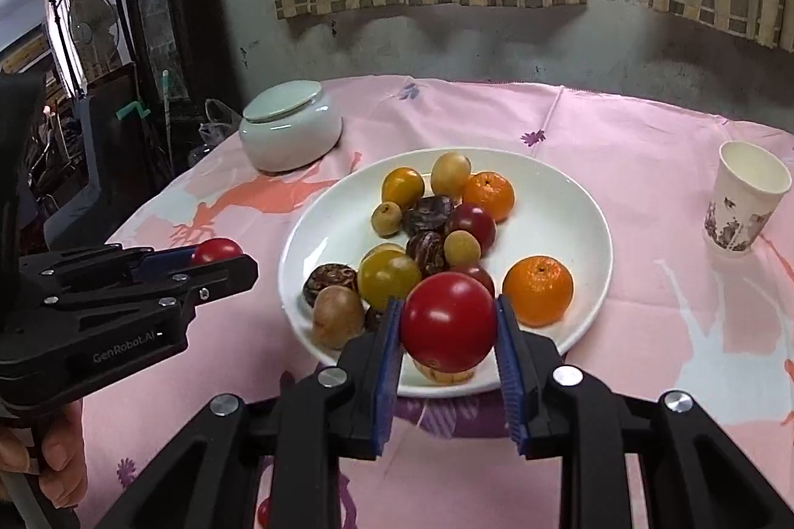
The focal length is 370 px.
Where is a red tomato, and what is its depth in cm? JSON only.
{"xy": [447, 326], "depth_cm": 10.2}
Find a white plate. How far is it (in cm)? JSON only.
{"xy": [558, 220], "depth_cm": 30.7}
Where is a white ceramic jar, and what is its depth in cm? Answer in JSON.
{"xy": [292, 124], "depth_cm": 40.2}
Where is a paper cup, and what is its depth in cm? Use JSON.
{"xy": [744, 214], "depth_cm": 22.8}
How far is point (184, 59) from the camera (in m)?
1.041
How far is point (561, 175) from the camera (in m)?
0.322
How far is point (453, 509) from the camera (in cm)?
15.5
